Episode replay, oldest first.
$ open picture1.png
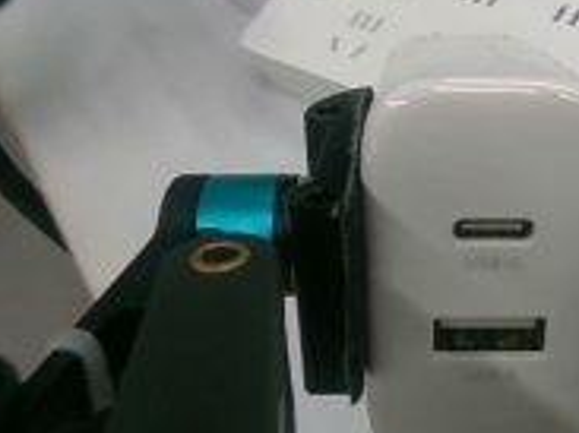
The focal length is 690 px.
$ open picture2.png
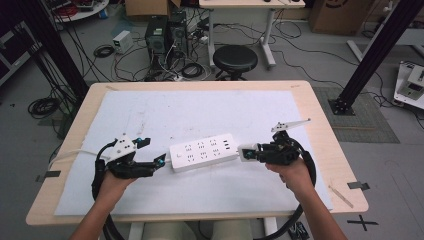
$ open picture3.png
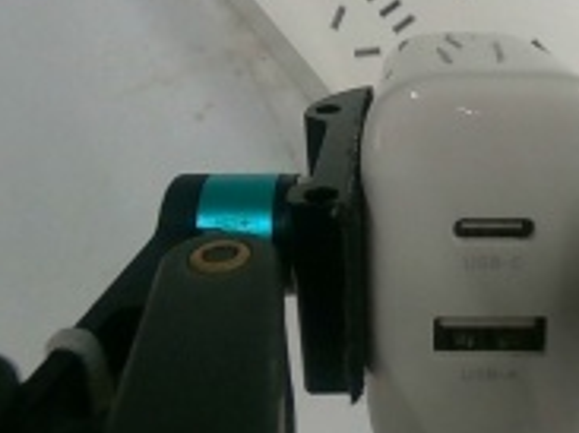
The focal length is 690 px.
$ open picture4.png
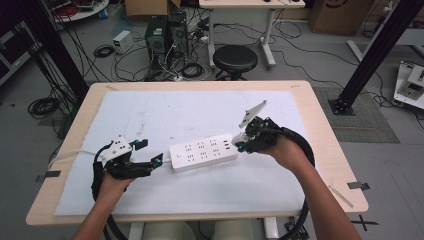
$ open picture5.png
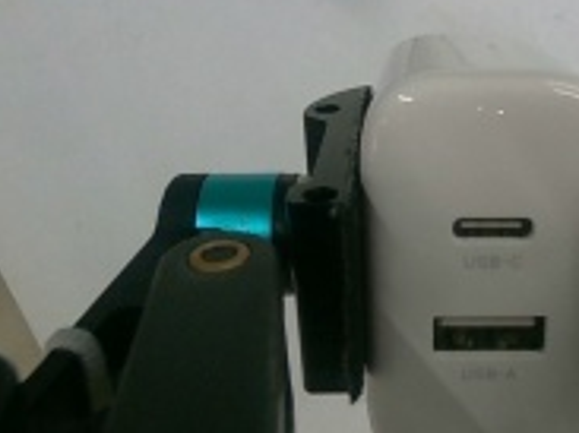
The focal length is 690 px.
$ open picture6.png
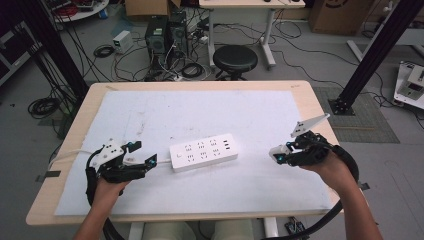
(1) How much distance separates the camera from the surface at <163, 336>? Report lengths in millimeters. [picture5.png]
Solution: 68
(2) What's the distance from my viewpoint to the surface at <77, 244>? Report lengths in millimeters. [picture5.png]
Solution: 240
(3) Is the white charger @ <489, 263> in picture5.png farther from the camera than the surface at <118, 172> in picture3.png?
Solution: no
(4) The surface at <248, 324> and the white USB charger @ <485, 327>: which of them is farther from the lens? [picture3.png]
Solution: white USB charger @ <485, 327>
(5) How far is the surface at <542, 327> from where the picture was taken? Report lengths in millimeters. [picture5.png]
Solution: 93
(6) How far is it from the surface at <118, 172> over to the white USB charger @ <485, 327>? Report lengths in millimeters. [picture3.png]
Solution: 157
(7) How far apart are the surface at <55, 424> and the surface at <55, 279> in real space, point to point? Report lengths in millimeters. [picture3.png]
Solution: 159
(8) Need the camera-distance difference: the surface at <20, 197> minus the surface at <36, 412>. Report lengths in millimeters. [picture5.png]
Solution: 180
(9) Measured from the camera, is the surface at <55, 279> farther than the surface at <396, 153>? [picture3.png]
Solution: yes
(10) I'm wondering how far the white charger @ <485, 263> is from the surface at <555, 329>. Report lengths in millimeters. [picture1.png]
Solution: 14
